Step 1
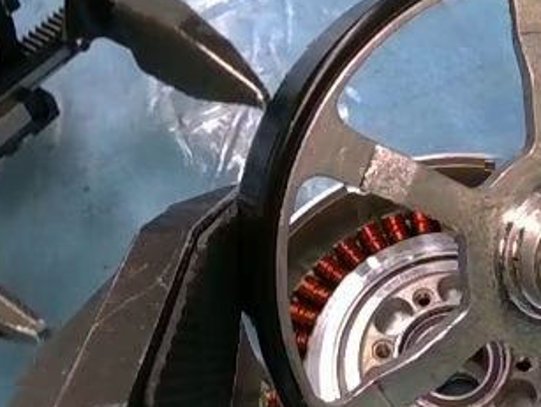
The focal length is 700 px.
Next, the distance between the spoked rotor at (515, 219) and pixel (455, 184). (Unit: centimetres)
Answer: approximately 0.9 centimeters
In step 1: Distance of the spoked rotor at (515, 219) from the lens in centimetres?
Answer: approximately 8.9 centimeters
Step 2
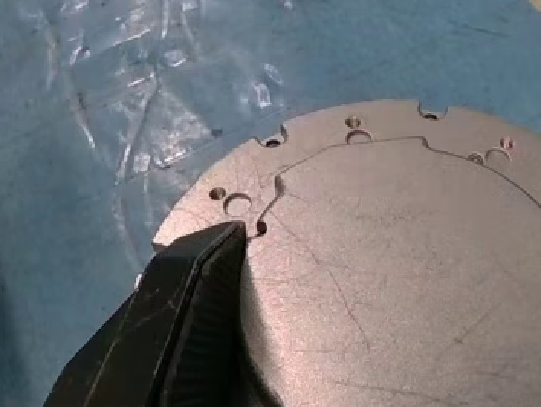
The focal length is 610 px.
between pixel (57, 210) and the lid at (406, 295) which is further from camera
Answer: pixel (57, 210)
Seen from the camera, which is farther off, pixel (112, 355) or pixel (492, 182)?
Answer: pixel (492, 182)
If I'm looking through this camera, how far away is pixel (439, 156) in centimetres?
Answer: approximately 10.5 centimeters
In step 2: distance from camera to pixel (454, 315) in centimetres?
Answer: approximately 8.7 centimeters
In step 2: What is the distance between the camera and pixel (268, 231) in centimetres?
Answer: approximately 10.1 centimeters
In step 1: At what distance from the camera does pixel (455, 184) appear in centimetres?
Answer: approximately 8.9 centimeters
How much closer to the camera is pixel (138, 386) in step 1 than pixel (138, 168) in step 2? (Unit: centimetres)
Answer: 10.4 centimeters
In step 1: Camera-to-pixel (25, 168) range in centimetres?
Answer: approximately 24.3 centimeters
